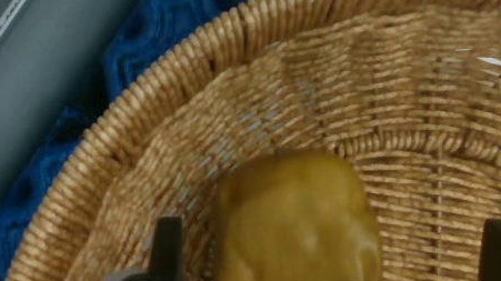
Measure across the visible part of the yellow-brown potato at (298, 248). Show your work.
True span ≈ 5.0 cm
Endpoints: (217, 248), (381, 248)
Span in pixels = 381 − 217 = 164 px
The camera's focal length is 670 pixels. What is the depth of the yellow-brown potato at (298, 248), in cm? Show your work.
Depth = focal length × true span ÷ span in pixels = 670 × 5.0 ÷ 164 = 20.4 cm
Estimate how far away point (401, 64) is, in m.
0.240
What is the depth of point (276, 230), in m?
0.203
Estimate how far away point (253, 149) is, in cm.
24.4
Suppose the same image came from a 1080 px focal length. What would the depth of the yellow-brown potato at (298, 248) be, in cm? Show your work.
Depth = focal length × true span ÷ span in pixels = 1080 × 5.0 ÷ 164 = 32.9 cm
